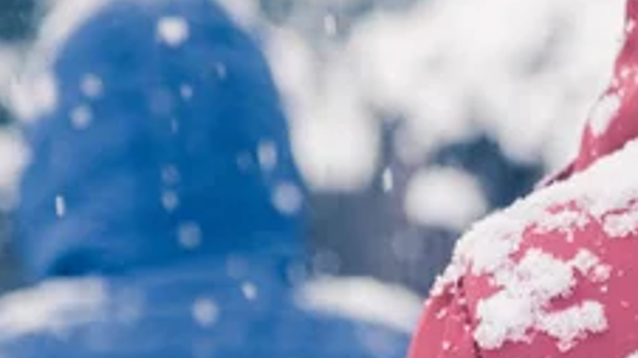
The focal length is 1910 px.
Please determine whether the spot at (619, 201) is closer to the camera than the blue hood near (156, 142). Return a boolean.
True
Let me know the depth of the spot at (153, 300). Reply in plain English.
The depth is 160 cm.
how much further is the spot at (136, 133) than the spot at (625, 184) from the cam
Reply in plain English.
Just about 62 cm.
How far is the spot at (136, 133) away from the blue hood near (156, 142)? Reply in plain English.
The distance is about 2 cm.
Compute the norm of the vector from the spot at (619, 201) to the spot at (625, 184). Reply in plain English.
My estimate is 1 cm.
